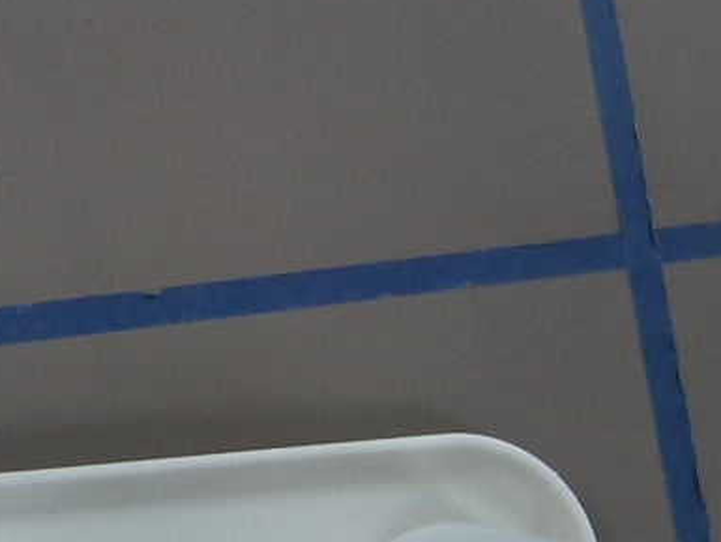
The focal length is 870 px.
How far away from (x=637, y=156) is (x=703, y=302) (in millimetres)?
44

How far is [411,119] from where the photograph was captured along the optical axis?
0.241m

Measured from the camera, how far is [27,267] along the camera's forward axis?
22.0cm

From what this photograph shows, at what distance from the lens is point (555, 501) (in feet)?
0.729

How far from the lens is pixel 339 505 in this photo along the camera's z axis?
221 millimetres

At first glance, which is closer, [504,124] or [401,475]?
[401,475]

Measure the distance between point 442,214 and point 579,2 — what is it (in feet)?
0.242

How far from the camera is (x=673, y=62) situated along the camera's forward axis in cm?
25.5

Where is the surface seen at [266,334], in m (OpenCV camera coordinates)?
(-0.025, 0.017, 0.227)

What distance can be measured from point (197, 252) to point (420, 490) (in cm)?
8.4

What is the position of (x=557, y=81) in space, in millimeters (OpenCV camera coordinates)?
(55, -53, 249)

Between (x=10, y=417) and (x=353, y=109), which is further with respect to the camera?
(x=353, y=109)

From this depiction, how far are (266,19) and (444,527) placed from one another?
0.469ft

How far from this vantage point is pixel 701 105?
254mm

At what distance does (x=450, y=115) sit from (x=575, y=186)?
0.130 feet

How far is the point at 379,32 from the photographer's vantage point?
0.243 metres

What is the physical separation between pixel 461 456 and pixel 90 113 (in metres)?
0.132

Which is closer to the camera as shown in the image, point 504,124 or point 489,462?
point 489,462

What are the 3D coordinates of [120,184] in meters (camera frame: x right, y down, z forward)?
(-0.063, -0.023, 0.227)

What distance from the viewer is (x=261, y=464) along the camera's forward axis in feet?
0.696

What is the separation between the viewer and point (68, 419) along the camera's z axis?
8.51 inches
